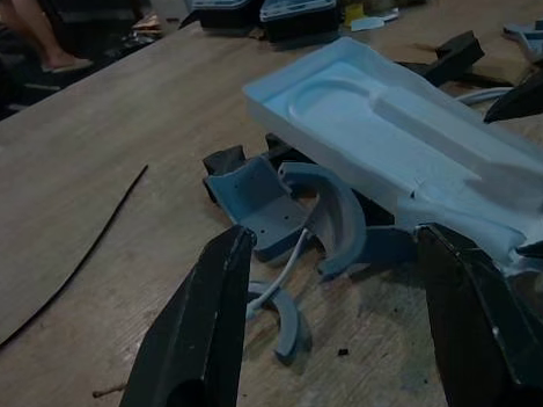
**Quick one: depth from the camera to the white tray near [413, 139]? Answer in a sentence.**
The camera sees the white tray near [413, 139] at a depth of 0.289 meters.

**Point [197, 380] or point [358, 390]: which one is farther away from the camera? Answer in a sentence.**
Between point [197, 380] and point [358, 390], the more distant from the lens is point [358, 390].

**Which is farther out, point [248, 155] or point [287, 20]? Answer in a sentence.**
In this photo, of point [248, 155] and point [287, 20], the more distant one is point [287, 20].

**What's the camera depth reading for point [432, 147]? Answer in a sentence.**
The photo places point [432, 147] at a depth of 0.283 meters.

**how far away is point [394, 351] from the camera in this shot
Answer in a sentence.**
The camera is separated from point [394, 351] by 0.228 meters.

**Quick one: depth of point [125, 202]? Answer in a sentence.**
Along the camera's viewing axis, point [125, 202] is 0.389 meters out.

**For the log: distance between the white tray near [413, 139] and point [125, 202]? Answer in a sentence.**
The estimated distance from point [125, 202] to the white tray near [413, 139] is 0.234 meters.

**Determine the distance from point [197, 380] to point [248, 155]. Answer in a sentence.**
The Euclidean distance from point [197, 380] to point [248, 155] measures 0.332 meters.

